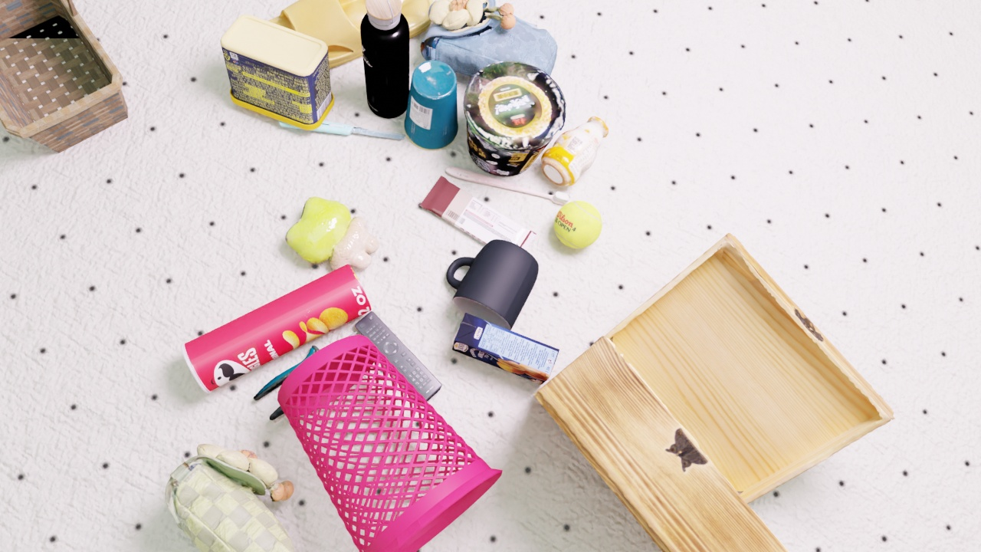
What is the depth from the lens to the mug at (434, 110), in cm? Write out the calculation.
Opposite edges: (432, 60), (431, 149)
True size across the view ~ 12.2 cm
Apparent size = sqrt((432 - 431)**2 + (149 - 60)**2) = 89 px
Focal length ~ 700 px
Distance = focal length * true size / apparent size = 700 * 12.2 / 89 = 96.0 cm
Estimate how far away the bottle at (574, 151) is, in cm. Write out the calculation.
Opposite edges: (603, 120), (547, 179)
True size across the view ~ 11.5 cm
Apparent size = sqrt((603 - 547)**2 + (179 - 120)**2) = 81 px
Distance = focal length * true size / apparent size = 700 * 11.5 / 81 = 99.4 cm
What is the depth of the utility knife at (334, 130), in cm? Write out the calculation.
Opposite edges: (278, 122), (405, 136)
True size across the view ~ 18.0 cm
Apparent size = sqrt((405 - 278)**2 + (136 - 122)**2) = 128 px
Distance = focal length * true size / apparent size = 700 * 18.0 / 128 = 98.4 cm
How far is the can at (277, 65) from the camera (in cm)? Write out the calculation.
Opposite edges: (222, 50), (331, 91)
True size across the view ~ 15.8 cm
Apparent size = sqrt((331 - 222)**2 + (91 - 50)**2) = 116 px
Distance = focal length * true size / apparent size = 700 * 15.8 / 116 = 95.3 cm
